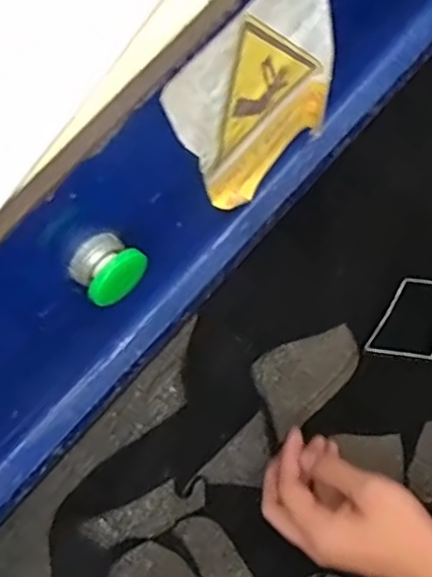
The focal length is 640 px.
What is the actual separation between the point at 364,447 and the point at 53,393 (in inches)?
10.05

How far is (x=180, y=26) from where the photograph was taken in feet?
1.116

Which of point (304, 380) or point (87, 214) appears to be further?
point (304, 380)

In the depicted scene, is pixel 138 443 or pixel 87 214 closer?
pixel 87 214

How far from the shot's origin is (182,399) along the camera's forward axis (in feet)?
1.887

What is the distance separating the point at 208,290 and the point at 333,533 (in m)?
0.204

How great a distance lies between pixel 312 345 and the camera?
565 mm

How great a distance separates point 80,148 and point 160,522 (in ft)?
1.170

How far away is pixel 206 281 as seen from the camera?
19.91 inches

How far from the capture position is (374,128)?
540 millimetres

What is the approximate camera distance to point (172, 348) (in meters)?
0.593

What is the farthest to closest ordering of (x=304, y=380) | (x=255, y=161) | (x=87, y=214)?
(x=304, y=380)
(x=255, y=161)
(x=87, y=214)

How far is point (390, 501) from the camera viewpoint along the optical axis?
0.434m

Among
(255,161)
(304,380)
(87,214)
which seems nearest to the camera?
(87,214)

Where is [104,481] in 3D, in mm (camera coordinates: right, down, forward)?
(-95, 168, 575)

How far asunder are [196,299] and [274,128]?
0.475 ft

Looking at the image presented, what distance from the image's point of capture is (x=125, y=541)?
0.558 meters

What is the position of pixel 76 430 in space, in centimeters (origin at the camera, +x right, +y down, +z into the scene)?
(-10.5, 10.9, 50.8)

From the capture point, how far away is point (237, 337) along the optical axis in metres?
0.569

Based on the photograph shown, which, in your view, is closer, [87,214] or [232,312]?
[87,214]

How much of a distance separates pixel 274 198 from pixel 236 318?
0.400ft

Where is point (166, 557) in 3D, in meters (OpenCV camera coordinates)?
(-0.040, 0.227, 0.549)
